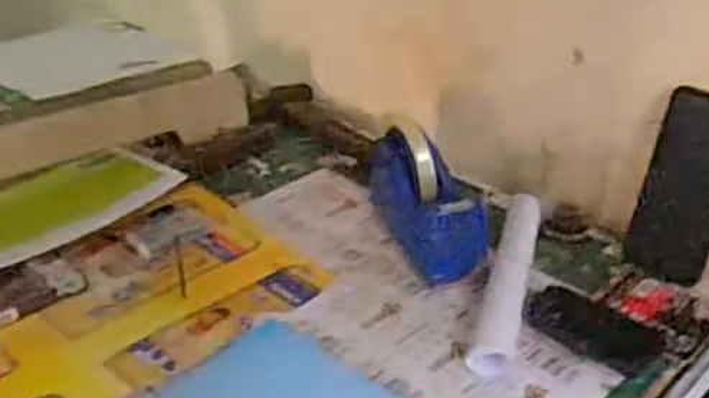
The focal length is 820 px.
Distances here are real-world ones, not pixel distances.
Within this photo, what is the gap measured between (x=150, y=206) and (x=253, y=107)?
0.919 feet

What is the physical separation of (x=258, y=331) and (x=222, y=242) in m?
0.15

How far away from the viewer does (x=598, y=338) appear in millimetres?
671

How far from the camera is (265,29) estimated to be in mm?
1167

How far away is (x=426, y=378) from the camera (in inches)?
25.38

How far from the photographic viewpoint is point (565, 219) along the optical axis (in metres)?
0.82

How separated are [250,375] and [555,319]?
0.854 ft

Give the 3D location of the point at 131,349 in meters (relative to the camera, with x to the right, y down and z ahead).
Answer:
(-0.177, 0.122, 0.671)

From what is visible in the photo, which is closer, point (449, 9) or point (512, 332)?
point (512, 332)

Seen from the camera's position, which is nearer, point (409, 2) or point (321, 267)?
point (321, 267)

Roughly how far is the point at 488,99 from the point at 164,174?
0.35 metres

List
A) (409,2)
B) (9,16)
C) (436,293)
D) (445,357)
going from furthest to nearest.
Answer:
(9,16)
(409,2)
(436,293)
(445,357)

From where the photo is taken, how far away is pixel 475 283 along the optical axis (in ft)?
2.42

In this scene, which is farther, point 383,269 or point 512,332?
point 383,269

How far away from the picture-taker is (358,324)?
70.9 cm

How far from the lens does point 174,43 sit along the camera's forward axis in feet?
4.79

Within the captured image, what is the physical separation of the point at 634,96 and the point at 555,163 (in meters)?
0.11

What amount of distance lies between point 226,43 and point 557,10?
59.5cm

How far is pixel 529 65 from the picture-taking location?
0.83m

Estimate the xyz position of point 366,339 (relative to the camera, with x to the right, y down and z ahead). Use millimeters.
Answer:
(11, 120, 693)

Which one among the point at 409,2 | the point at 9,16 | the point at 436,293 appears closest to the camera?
the point at 436,293

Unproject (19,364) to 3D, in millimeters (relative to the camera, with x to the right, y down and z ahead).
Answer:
(-262, 132, 668)

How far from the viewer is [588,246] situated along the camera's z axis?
2.656ft
